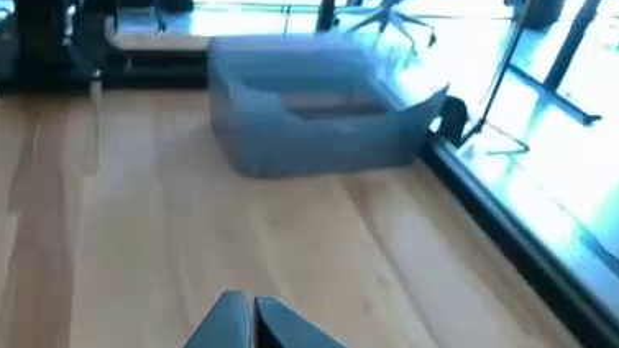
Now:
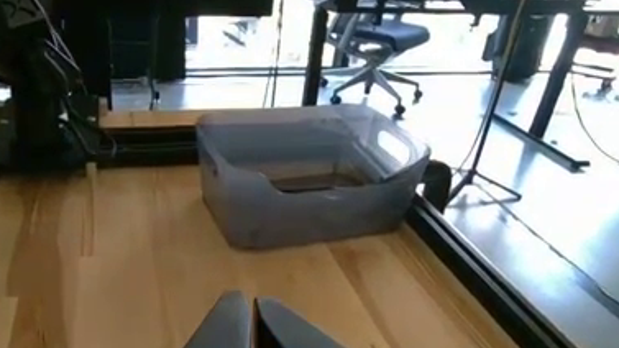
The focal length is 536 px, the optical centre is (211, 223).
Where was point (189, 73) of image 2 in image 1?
[197, 5]
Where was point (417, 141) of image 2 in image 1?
[436, 76]
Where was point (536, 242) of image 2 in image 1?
[540, 194]
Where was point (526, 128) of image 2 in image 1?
[541, 79]
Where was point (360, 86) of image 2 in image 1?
[374, 26]
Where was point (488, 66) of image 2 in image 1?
[509, 11]
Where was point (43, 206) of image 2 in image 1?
[46, 123]
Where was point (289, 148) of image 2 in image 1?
[303, 77]
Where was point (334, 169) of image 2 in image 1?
[347, 101]
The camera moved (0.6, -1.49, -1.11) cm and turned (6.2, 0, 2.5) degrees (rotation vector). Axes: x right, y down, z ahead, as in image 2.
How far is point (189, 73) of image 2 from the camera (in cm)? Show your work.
Same point in image 1: (197, 5)
Lens distortion: small
Without the rotation = (197, 5) rotated by (-6.2, 0, -2.5) degrees = (190, 71)
Parallax in y = 71 - 73 = -2 px, too small to triangulate
Estimated depth ≈ 361.8 cm
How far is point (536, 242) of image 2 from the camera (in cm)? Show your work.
Same point in image 1: (540, 194)
Lens distortion: small
Without the rotation = (540, 194) rotated by (-6.2, 0, -2.5) degrees = (539, 238)
Parallax in y = 238 - 242 = -4 px, too small to triangulate
Estimated depth ≈ 216.1 cm
